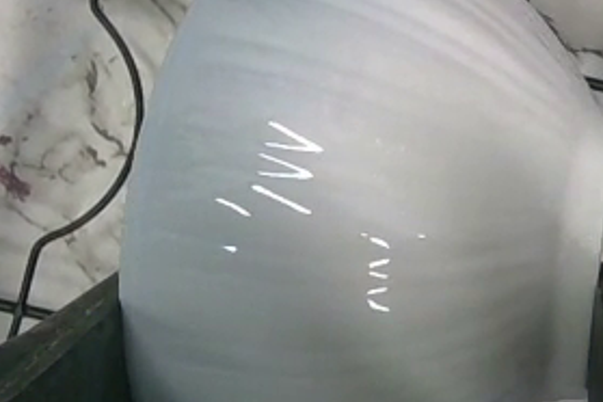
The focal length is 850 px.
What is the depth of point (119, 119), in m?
0.235
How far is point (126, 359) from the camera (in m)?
0.122
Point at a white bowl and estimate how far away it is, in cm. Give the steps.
Position in the image: (374, 195)
Endpoints: (133, 179), (594, 277)
Size in pixels = sqrt((594 - 133)^2 + (277 - 179)^2) = 471 px
Real size: about 7.1 cm
Distance from the camera = focal length * real size / size in pixels = 850 * 7.1 / 471 = 12.8 cm
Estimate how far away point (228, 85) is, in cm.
12.1
